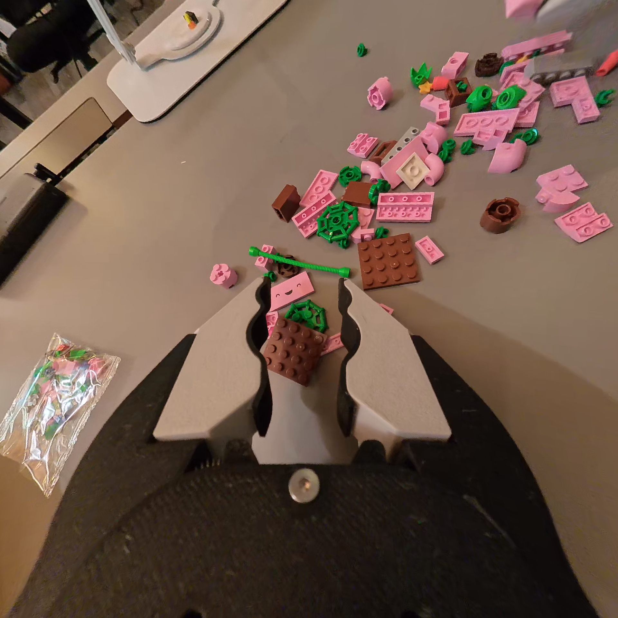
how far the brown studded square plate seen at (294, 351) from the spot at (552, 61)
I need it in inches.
about 9.1 in

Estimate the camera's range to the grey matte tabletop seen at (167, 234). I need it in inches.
about 8.8 in

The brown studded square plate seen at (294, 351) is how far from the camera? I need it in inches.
about 6.0 in

